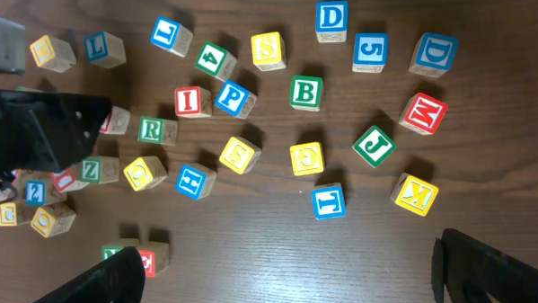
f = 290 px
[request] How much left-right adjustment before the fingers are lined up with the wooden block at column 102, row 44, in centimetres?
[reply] 21.0 centimetres to the left
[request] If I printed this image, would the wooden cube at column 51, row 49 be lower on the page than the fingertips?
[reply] no
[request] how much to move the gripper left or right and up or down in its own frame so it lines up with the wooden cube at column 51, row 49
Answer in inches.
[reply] 11.1 inches to the left; 1.7 inches up
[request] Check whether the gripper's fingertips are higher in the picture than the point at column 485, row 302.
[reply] yes
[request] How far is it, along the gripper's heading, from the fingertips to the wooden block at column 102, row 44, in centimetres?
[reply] 28.7 centimetres
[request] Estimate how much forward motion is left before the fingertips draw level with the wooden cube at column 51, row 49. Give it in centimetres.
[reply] 29.9 centimetres
